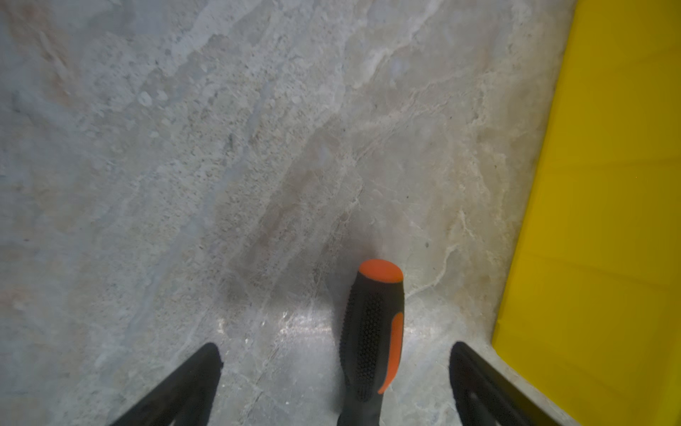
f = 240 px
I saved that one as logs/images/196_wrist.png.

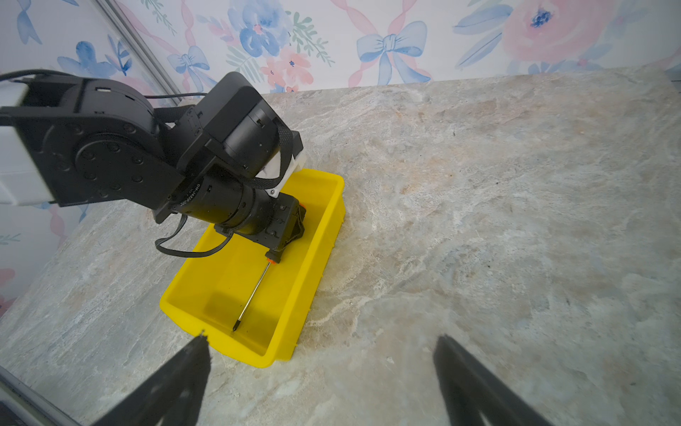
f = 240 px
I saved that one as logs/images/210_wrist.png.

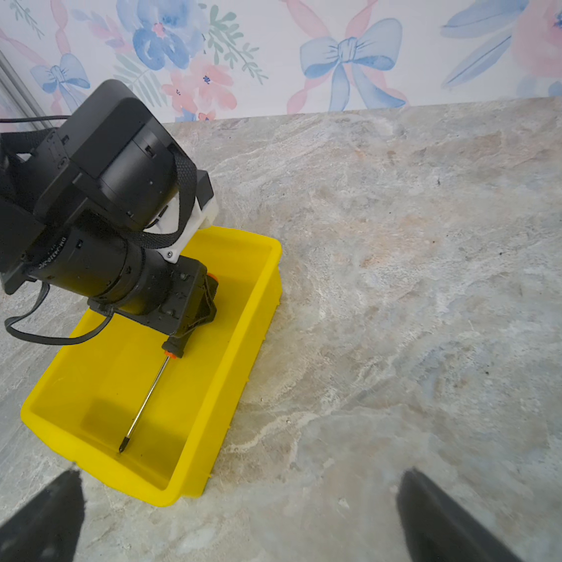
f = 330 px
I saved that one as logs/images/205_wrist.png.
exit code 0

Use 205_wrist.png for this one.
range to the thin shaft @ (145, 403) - 35.9 cm
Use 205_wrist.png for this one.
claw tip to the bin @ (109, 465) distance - 21.7 cm
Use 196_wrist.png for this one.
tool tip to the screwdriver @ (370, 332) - 2.7 cm
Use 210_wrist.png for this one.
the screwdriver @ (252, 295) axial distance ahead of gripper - 20.4 cm
